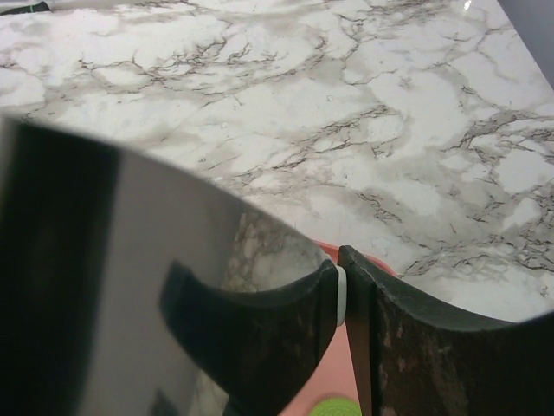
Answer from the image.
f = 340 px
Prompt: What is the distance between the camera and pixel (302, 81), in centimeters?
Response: 33.2 centimeters

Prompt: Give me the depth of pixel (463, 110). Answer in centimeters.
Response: 32.1 centimeters

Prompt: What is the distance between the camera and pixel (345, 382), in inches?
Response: 8.8 inches

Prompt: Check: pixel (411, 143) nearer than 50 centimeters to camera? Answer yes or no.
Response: Yes

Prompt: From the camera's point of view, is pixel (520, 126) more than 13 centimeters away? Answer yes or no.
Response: Yes

